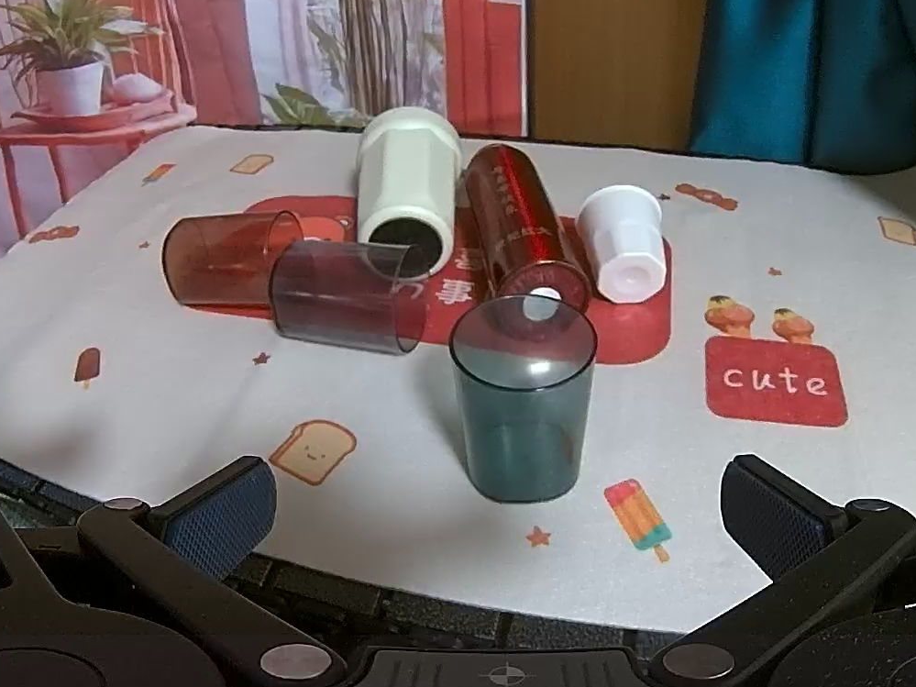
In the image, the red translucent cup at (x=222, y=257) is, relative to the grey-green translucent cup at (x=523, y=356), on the left.
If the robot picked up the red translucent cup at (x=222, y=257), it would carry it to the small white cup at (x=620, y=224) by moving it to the right in the frame.
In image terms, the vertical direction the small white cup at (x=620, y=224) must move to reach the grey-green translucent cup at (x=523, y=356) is down.
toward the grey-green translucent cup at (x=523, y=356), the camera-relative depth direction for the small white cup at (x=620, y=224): closer
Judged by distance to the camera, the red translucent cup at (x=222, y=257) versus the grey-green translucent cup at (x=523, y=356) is farther.
